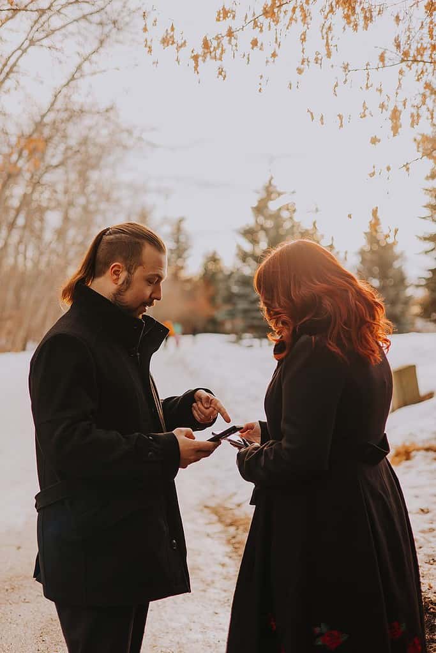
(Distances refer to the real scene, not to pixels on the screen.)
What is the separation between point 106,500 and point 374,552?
97cm

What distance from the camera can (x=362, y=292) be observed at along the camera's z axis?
2.38 m

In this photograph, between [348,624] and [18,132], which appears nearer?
[348,624]

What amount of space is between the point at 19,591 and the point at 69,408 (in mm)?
3012

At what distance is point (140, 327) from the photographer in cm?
249

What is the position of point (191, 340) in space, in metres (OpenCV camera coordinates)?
(-1.76, 0.94, 42.91)

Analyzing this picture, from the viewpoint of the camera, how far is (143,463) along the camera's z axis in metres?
2.24

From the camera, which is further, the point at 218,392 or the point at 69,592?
the point at 218,392

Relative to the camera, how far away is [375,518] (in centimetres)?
233

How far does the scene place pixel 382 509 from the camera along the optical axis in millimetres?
2398

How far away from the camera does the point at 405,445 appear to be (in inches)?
294

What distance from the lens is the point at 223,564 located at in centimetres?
492

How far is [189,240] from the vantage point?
66188mm

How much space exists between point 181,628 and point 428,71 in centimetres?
405

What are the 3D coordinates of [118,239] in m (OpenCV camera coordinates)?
(-0.38, -0.33, 2.43)

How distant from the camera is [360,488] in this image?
231 centimetres

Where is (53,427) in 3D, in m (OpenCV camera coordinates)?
(-0.55, 0.34, 2.13)

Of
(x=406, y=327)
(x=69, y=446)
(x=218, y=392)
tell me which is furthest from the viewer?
(x=406, y=327)

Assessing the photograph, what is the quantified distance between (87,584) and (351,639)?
0.96 metres

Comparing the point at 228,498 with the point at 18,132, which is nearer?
the point at 228,498

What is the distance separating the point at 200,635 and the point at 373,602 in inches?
73.2

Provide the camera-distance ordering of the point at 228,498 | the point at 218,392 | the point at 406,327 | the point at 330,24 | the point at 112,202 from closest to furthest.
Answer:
1. the point at 330,24
2. the point at 228,498
3. the point at 218,392
4. the point at 112,202
5. the point at 406,327

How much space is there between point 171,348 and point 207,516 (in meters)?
28.3
